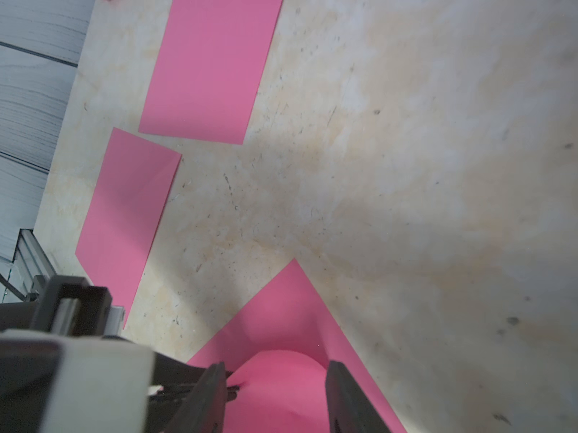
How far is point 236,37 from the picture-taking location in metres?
0.219

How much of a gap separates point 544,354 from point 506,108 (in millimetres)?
95

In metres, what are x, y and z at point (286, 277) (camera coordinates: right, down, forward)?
(-0.002, 0.037, 0.155)

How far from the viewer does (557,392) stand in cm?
9.1

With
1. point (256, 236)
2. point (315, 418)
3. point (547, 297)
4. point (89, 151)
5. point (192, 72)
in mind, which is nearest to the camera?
point (547, 297)

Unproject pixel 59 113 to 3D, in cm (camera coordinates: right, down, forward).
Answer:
(-49.7, -20.7, 50.9)

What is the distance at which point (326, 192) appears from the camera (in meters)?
0.151

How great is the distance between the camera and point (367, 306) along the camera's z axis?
128mm

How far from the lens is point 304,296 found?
0.482 ft

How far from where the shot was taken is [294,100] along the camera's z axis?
175 mm

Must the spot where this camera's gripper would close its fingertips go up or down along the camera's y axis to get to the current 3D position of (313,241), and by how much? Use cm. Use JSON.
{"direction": "up", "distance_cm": 4.0}

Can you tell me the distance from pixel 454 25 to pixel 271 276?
16.2 centimetres

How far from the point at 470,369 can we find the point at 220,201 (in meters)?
0.178

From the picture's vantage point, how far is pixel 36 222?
0.461 metres

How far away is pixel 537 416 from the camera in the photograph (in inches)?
3.62

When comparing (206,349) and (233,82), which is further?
(233,82)

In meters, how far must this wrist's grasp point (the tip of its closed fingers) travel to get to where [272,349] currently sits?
0.064

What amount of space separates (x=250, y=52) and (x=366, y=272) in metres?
0.188

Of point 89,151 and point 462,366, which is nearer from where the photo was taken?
point 462,366

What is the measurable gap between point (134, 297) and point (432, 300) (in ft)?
0.865

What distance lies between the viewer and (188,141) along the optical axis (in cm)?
23.3

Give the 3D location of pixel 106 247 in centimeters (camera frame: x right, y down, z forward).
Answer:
(-22.5, 3.6, 28.7)

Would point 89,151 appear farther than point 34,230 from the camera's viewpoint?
No

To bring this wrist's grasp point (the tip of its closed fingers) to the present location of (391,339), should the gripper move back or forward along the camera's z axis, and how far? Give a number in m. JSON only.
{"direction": "forward", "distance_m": 0.027}

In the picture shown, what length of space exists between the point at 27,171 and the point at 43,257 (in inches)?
8.84

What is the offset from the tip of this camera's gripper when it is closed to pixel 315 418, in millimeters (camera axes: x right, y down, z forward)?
(18, 50, 38)

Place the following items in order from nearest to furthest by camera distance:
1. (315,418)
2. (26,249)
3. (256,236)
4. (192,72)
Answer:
1. (315,418)
2. (256,236)
3. (192,72)
4. (26,249)
